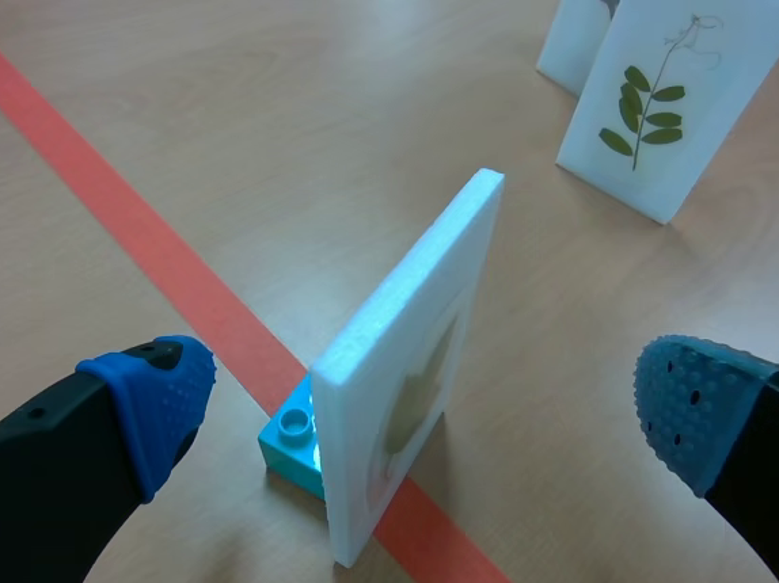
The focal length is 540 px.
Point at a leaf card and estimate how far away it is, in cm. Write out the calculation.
Pixel: (413, 365)
Endpoints: (323, 483), (502, 176)
Span in the image = √((502 - 323)² + (483 - 176)²) = 355 px
Actual span ≈ 6.9 cm
Depth = focal length × actual span / span in the image = 540 × 6.9 / 355 = 10.5 cm
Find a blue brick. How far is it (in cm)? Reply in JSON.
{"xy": [292, 445], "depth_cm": 14.1}
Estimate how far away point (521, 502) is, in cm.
15.9
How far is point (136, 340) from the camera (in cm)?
17.6
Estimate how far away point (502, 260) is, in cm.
21.5
